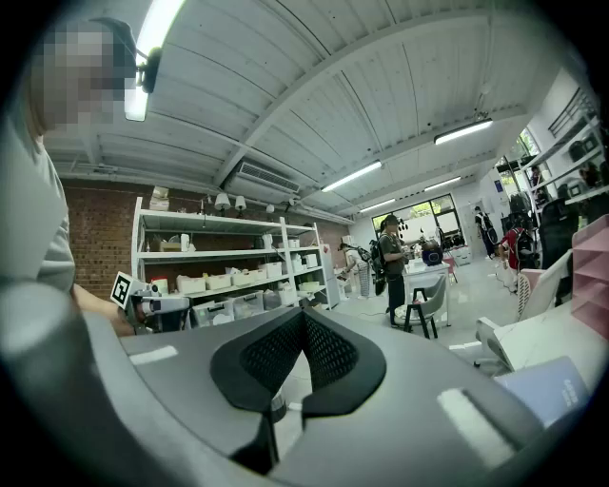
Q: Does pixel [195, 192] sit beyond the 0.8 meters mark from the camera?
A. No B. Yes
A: B
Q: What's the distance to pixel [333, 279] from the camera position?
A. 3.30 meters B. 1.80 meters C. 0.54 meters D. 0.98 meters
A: A
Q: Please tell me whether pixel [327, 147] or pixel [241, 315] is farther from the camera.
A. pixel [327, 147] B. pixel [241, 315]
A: A
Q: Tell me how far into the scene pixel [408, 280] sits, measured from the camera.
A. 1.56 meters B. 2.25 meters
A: A
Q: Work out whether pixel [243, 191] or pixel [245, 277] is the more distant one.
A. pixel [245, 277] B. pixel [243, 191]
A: B
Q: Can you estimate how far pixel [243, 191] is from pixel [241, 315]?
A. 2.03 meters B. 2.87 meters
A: A
